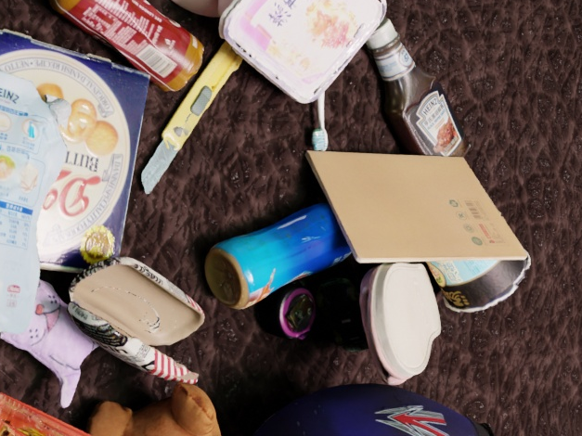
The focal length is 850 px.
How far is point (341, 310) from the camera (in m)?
0.880
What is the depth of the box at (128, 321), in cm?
72.2
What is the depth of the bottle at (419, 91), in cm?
98.1
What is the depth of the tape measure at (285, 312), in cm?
85.4
